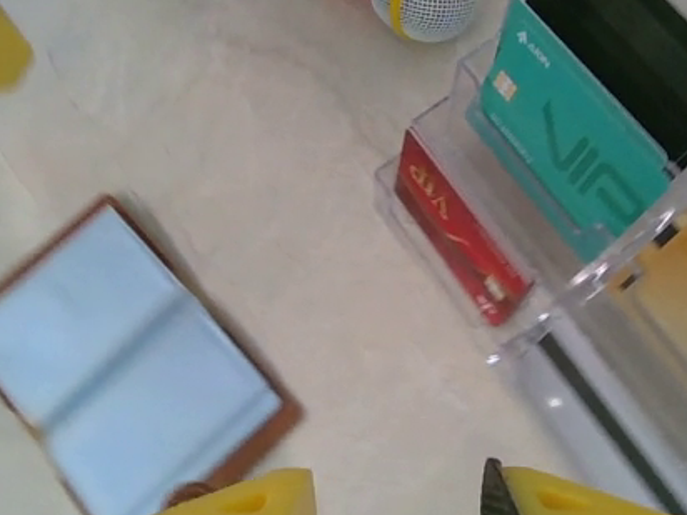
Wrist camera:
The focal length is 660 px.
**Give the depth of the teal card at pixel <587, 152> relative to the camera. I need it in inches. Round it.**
The camera is 9 in from the teal card at pixel <587, 152>.

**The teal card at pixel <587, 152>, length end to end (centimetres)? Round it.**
Best guess, 8 cm.

